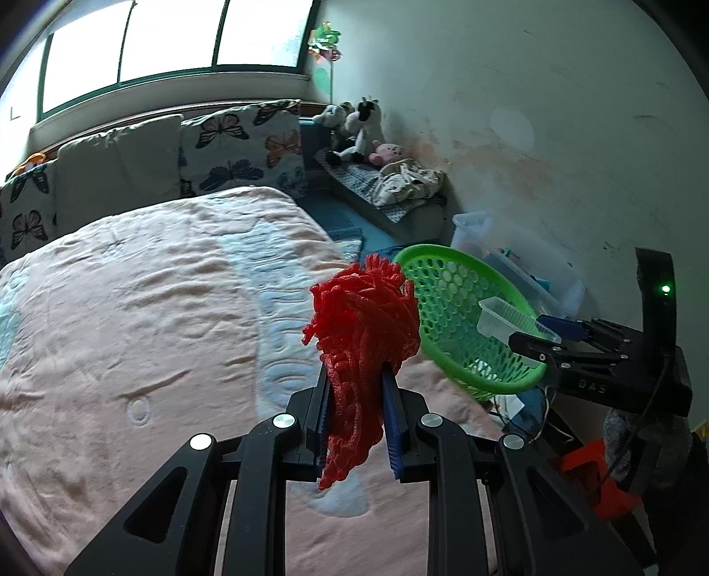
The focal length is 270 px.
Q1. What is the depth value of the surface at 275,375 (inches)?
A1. about 8.9 inches

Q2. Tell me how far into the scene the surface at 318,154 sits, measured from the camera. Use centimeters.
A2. about 121.8 centimeters

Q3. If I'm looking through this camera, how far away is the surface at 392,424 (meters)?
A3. about 0.078 meters

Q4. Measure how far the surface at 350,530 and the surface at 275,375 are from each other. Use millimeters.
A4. about 145 millimeters

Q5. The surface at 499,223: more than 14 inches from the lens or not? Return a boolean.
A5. true

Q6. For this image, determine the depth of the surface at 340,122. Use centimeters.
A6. about 114.8 centimeters

